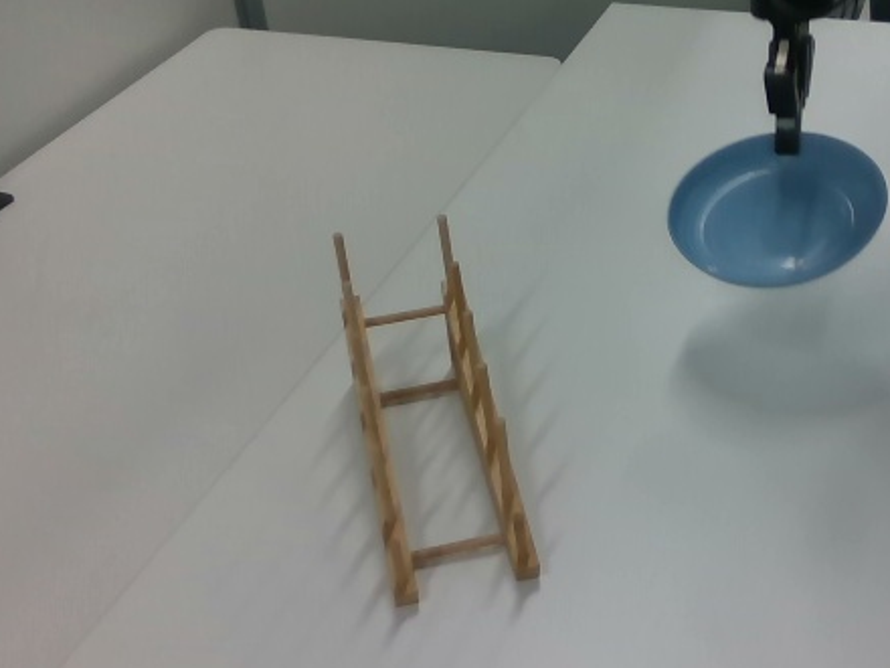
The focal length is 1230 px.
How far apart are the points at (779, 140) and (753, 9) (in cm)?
12.7
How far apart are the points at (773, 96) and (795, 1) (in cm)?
8.6
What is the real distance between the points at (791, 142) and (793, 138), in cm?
0.4
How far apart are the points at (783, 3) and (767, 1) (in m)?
0.016
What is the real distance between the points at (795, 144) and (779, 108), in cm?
5.0
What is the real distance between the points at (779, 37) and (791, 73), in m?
0.039
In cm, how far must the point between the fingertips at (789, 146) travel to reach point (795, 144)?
1.3
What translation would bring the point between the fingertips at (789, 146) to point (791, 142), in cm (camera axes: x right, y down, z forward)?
-0.2, -0.1, -1.9
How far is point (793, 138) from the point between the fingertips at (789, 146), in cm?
2.0
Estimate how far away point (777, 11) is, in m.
1.104
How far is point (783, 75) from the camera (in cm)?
110.3
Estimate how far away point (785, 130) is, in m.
1.170
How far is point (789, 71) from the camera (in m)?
1.099
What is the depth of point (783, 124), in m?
1.169
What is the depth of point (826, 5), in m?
1.106
